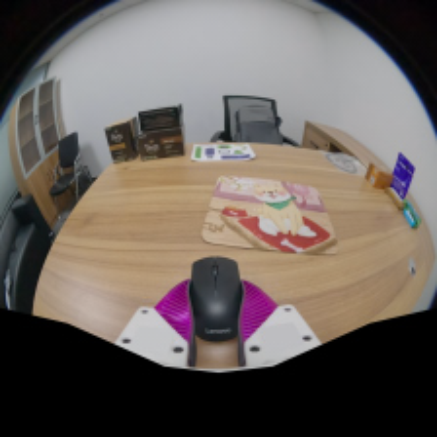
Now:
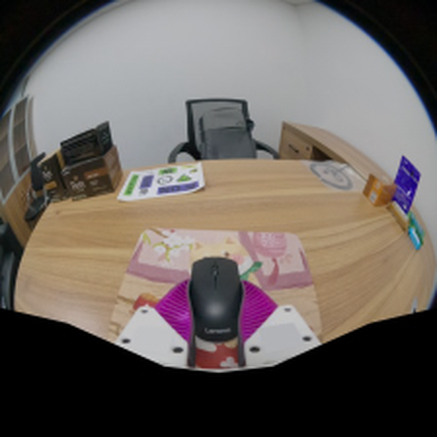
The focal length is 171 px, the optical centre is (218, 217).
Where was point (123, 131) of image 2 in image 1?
hidden
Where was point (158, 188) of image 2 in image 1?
[221, 155]
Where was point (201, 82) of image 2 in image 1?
[235, 80]
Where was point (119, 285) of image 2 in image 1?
[208, 203]
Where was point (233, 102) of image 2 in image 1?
[263, 100]
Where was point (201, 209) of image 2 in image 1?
[255, 169]
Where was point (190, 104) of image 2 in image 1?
[226, 99]
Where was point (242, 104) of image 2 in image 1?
[272, 103]
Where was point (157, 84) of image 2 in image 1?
[193, 78]
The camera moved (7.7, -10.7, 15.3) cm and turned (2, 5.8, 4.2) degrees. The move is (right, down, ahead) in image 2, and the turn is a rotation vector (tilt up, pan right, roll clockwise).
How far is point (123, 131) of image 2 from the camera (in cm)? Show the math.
Same point in image 1: hidden, so can't triangulate
Depth ~ 124.0 cm
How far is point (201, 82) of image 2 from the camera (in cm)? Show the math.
Same point in image 1: (235, 80)
Lens distortion: too large to triangulate
Depth ~ 108.1 cm
